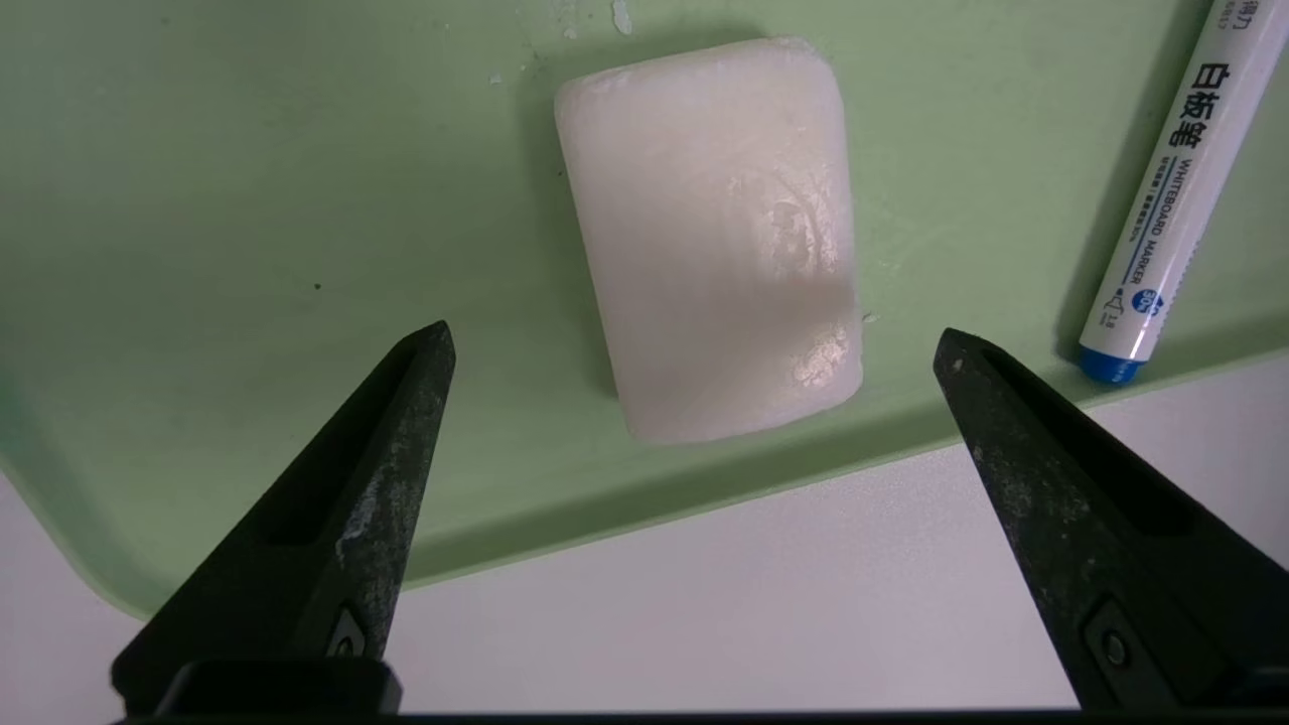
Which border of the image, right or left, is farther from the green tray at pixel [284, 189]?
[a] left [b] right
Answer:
b
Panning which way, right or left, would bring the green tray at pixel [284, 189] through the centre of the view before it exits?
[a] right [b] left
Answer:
b
